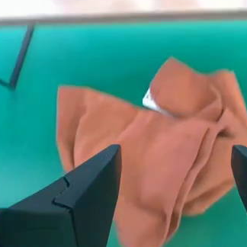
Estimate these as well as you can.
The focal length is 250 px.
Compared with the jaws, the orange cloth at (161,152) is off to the left.
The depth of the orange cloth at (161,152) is 265 mm.
